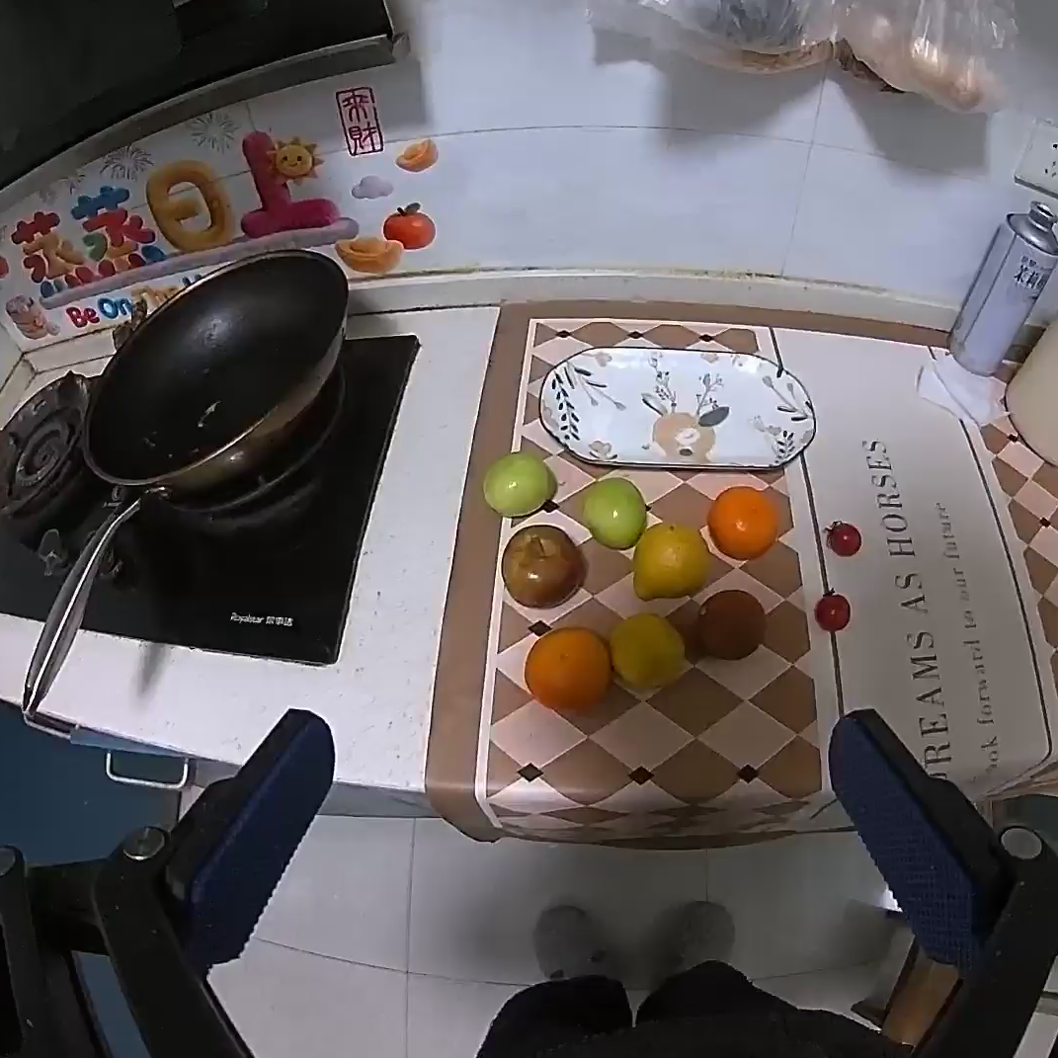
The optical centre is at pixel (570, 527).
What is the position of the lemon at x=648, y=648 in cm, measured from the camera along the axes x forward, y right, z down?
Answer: (43.8, 5.2, 8.2)
